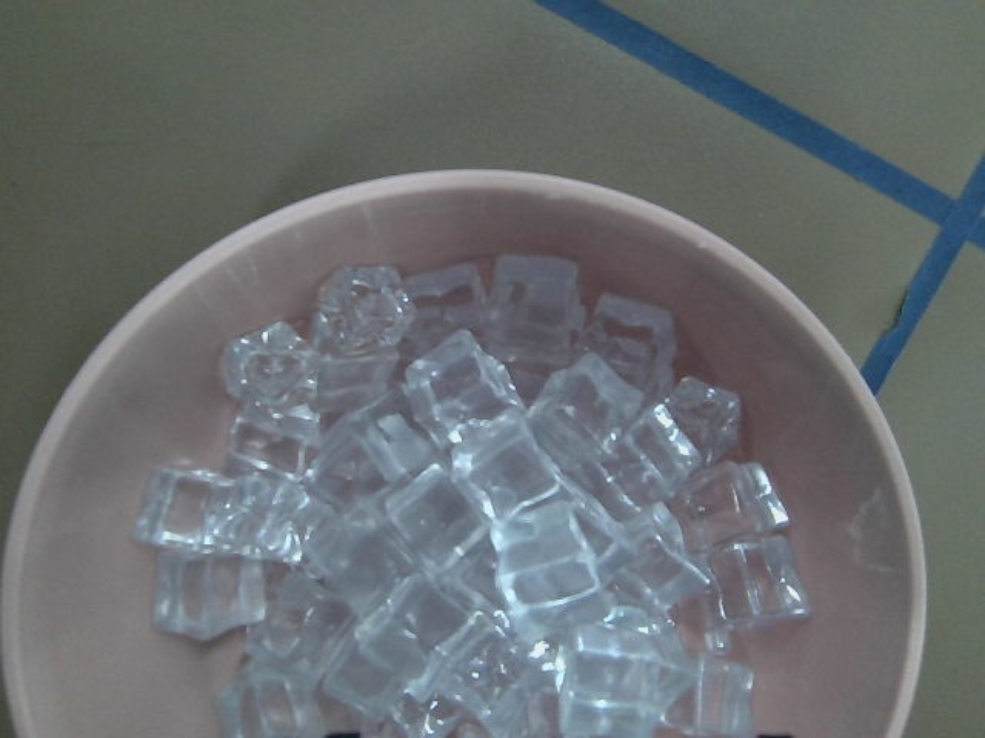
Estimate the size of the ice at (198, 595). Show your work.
Physical size ≈ 2.8 cm
Edges: (156, 593), (264, 600)
Apparent size = √((264 − 156)² + (600 − 593)²) = 108 px
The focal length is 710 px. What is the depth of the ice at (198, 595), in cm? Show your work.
Depth = focal length × physical size / apparent size = 710 × 2.8 / 108 = 18.4 cm
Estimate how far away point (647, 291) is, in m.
0.187
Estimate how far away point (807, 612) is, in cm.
19.3
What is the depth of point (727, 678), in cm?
20.3
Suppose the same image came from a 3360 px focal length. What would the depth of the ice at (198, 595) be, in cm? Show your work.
Depth = focal length × physical size / apparent size = 3360 × 2.8 / 108 = 87.1 cm
